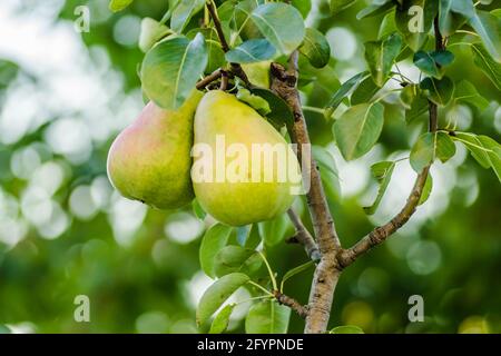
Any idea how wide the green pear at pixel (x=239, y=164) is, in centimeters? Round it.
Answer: 7 centimeters
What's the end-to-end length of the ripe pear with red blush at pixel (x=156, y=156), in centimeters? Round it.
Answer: 9 centimeters
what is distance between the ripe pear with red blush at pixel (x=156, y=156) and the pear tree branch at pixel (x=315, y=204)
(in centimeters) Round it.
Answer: 12 centimeters
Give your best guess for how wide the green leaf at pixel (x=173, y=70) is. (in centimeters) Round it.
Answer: 4 centimeters
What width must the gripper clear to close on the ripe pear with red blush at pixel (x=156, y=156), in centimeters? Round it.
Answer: 6 centimeters
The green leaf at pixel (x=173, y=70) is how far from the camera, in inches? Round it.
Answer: 34 inches
